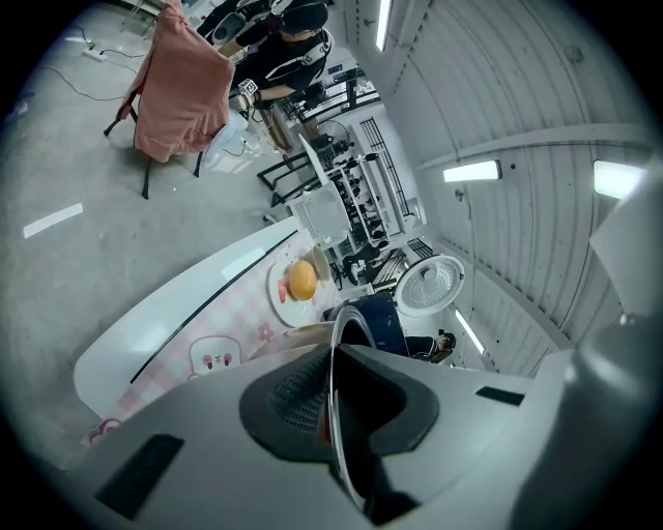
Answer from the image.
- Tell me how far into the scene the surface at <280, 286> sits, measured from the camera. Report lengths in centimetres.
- ~31.3 cm
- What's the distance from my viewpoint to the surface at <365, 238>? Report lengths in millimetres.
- ~3573 mm
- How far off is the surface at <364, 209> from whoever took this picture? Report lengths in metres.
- ~3.394 m
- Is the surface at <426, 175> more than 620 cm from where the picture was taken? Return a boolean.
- false
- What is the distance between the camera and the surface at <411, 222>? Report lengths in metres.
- ~3.797 m
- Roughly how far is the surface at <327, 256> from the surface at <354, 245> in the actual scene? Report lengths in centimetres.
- ~73.3 cm
